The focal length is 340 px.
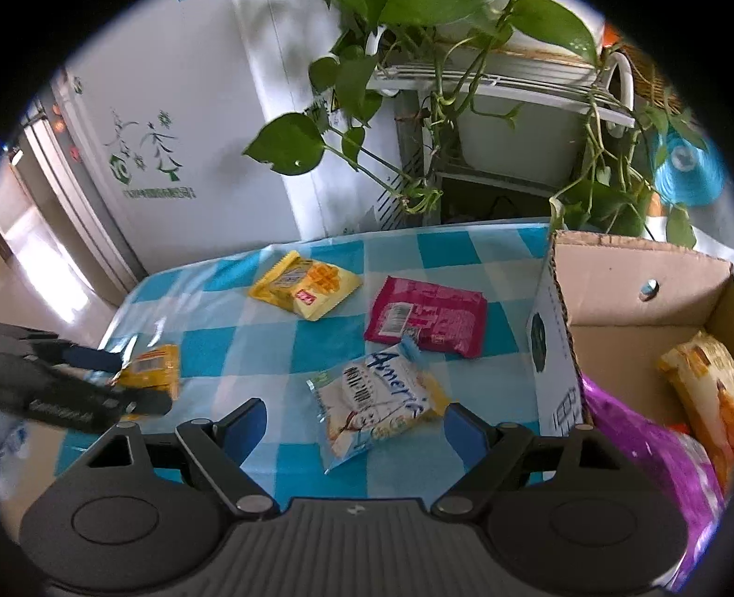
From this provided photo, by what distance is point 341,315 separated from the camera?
0.282 m

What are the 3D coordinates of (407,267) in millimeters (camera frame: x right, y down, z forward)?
(38, -29, 322)

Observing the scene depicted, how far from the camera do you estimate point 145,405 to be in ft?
0.584

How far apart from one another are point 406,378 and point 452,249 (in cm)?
17.4

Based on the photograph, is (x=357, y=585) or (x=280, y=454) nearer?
(x=357, y=585)

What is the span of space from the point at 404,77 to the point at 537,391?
0.838ft

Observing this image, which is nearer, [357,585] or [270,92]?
[357,585]

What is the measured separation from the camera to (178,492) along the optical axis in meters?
0.051

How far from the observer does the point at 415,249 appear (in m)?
0.342

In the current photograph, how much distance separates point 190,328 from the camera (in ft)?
0.959

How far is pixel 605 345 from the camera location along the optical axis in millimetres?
206

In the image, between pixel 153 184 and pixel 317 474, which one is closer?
pixel 317 474

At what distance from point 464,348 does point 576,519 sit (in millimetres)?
188

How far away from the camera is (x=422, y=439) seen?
19.5 cm

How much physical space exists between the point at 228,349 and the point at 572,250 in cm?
26.4

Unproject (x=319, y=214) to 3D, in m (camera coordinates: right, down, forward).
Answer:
(-0.053, -0.095, 0.379)

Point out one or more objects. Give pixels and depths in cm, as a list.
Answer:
- cardboard box (613, 293): 19.9 cm
- checked desk (319, 330): 27.2 cm
- pink packet (427, 316): 25.4 cm
- yellow waffle packet (305, 286): 28.9 cm

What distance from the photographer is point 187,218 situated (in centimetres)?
43.3
